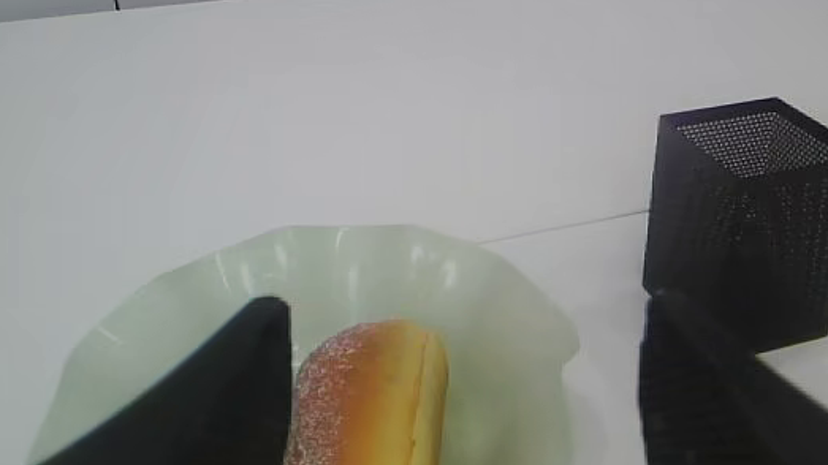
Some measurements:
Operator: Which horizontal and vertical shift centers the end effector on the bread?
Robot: left: 1.4 inches, down: 5.1 inches
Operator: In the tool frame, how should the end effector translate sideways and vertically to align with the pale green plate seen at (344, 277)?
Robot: left: 2.5 inches, down: 5.7 inches
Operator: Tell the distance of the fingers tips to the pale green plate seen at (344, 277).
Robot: 12.2 inches
